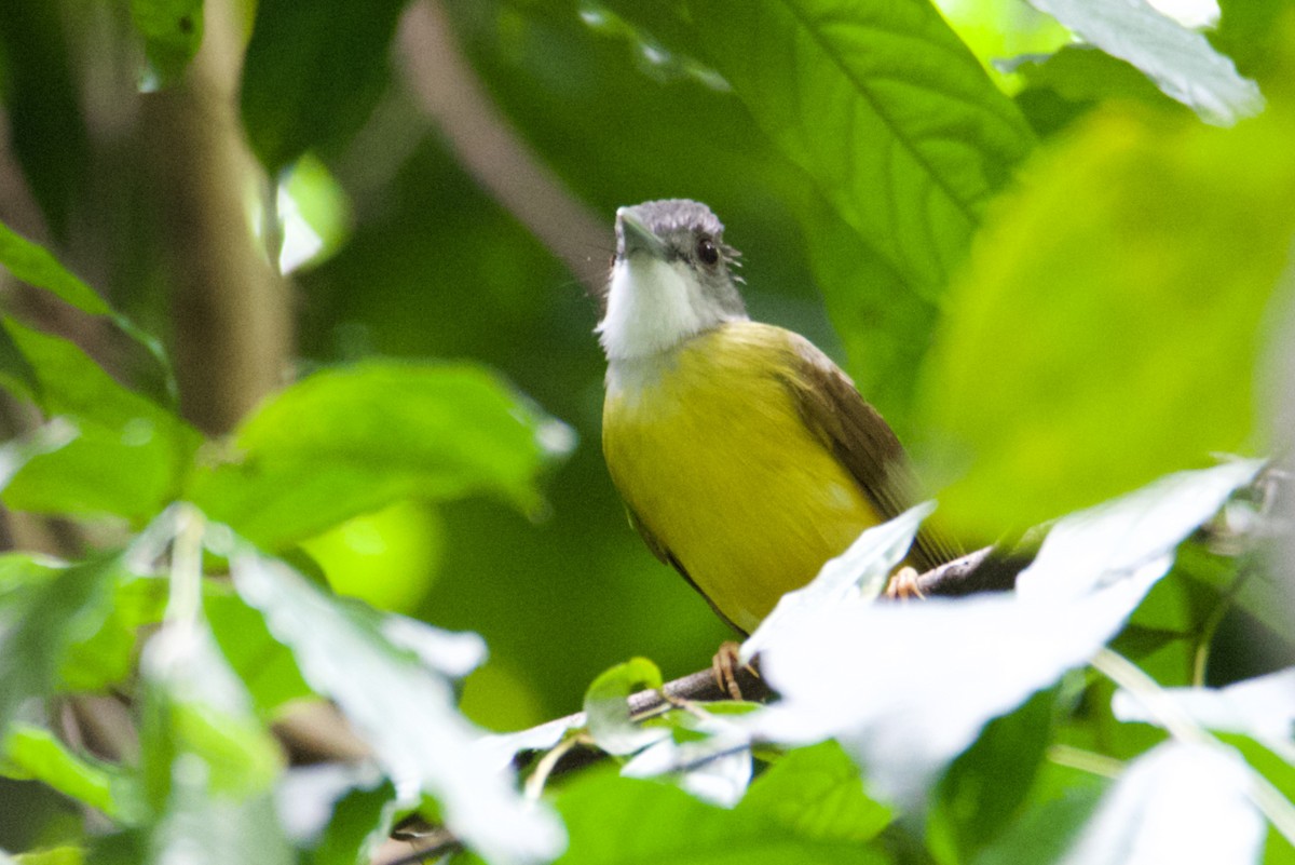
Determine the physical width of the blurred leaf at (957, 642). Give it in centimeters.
roughly 4.4 centimeters
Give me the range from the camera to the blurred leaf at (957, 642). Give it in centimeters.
roughly 43.9 centimeters
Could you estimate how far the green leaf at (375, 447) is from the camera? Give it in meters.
roughly 0.471 meters
